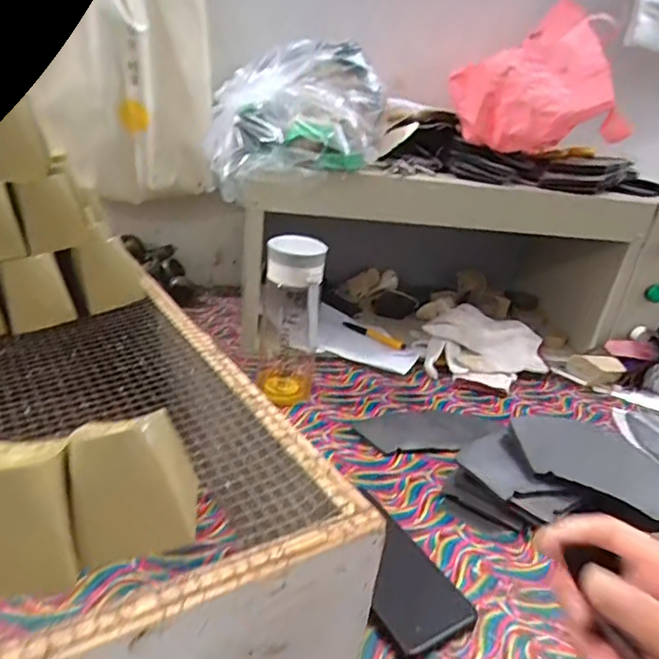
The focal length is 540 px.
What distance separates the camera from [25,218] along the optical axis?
1.711 ft

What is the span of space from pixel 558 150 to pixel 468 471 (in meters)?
0.544

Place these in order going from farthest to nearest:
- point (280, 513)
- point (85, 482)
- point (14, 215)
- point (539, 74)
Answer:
1. point (539, 74)
2. point (14, 215)
3. point (280, 513)
4. point (85, 482)

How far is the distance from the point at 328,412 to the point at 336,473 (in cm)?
33.2

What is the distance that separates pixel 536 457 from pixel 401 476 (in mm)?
142

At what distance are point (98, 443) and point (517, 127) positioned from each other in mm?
694

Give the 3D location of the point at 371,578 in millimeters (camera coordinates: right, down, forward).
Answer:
(26, 156, 338)

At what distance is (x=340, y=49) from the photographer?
0.738m

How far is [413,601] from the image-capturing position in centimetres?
47.7

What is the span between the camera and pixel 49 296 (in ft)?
1.761

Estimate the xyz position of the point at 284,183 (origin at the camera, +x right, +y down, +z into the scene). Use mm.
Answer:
(-58, -189, 700)

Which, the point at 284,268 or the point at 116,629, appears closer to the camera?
the point at 116,629

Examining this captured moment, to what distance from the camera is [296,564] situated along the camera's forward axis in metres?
0.291

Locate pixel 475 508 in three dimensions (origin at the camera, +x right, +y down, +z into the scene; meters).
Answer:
(0.148, 0.182, 0.547)

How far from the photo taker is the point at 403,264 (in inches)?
41.72

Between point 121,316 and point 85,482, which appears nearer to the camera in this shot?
point 85,482

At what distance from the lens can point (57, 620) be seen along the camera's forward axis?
24.3 cm

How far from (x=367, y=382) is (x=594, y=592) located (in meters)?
0.538

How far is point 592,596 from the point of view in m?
0.239

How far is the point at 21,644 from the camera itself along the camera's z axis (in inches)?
9.15

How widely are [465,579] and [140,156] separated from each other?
74.3 centimetres

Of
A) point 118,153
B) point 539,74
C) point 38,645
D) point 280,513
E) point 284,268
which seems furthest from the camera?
point 118,153
